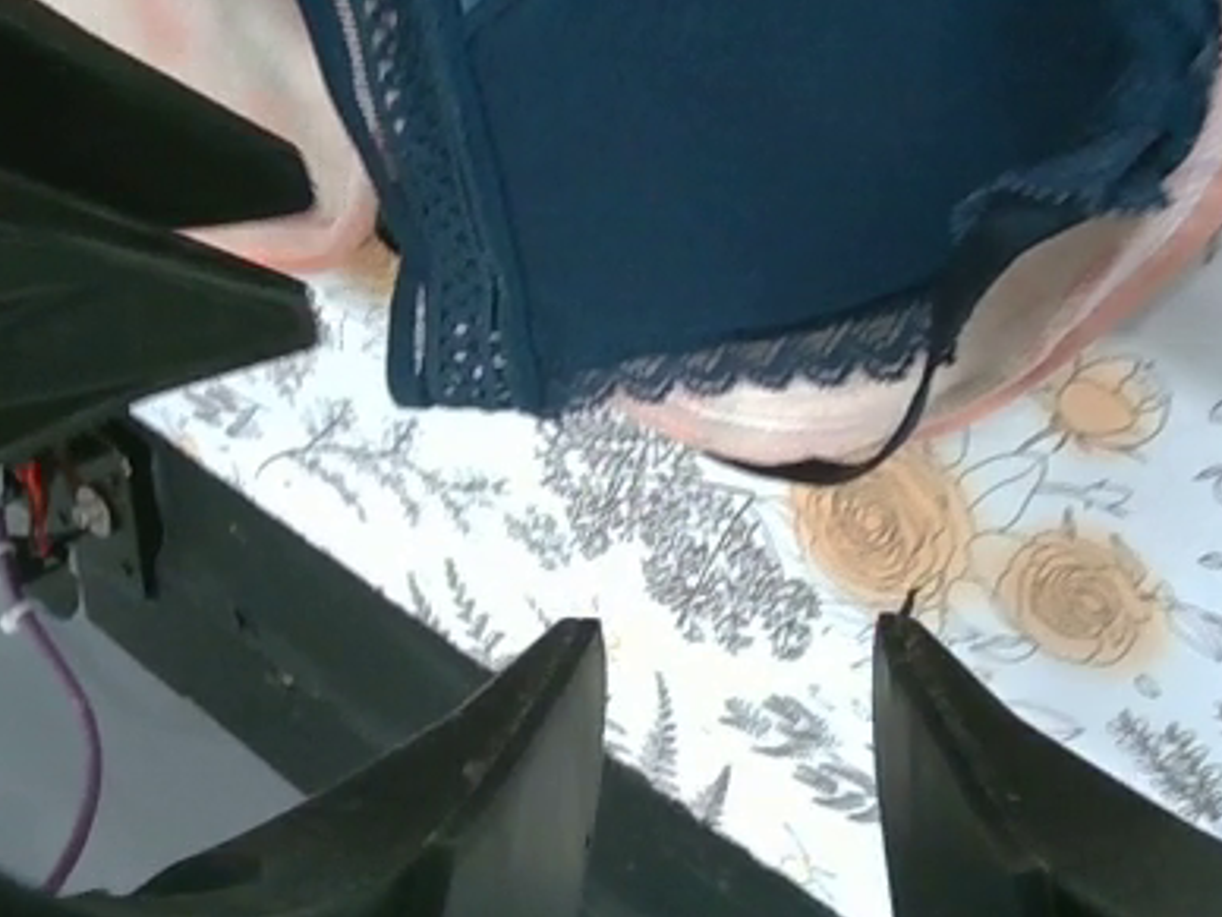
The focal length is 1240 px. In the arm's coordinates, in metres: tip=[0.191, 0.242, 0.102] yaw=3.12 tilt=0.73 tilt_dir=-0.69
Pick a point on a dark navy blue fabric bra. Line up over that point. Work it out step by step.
Dark navy blue fabric bra: pixel (735, 29)
Going straight down, the gripper lands at: (1038, 412)
Offset right in the picture ≈ -0.033 m
Offset up in the picture ≈ 0.064 m
Picture right, in the arm's axes = (cos(yaw), sin(yaw)) = (cos(3.12), sin(3.12)) = (-1.000, 0.022)
Picture up, in the arm's axes = (-sin(yaw), cos(yaw)) = (-0.022, -1.000)
Move = offset right · picture right + offset up · picture up = -0.033 · (-1.000, 0.022) + 0.064 · (-0.022, -1.000) = (0.032, -0.065) m
Target = tip + move = (0.191, 0.242) + (0.032, -0.065) = (0.223, 0.177) m
Distance to move = √(0.032² + (-0.065)²) = 0.072 m
Lined up already (within 0.02 m)? 0.072 ≥ 0.02, so no
